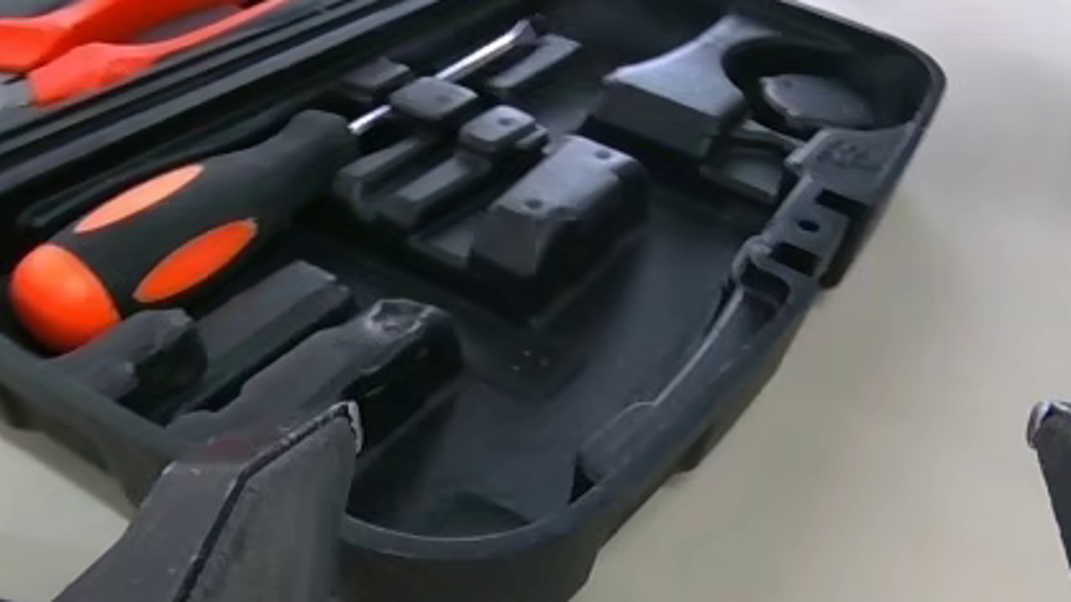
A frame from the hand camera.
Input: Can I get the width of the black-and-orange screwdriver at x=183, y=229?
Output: approximately 23 millimetres
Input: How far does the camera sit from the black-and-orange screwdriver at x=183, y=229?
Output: approximately 198 millimetres
